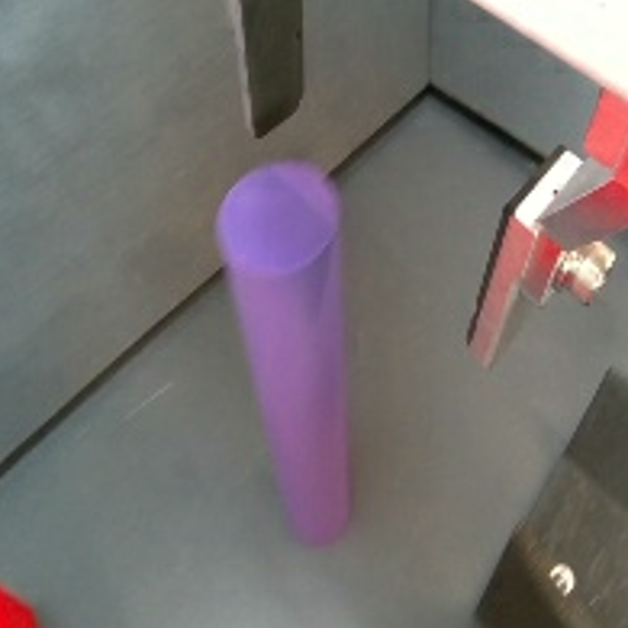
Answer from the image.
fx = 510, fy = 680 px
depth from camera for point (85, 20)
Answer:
about 11.4in
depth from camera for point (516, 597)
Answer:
about 7.2in
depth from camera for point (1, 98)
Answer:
about 10.6in
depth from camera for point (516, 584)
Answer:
about 7.1in
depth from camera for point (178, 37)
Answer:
about 12.3in
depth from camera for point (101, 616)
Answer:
about 9.4in
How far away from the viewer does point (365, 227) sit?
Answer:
about 13.6in
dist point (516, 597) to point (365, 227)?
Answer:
about 8.2in
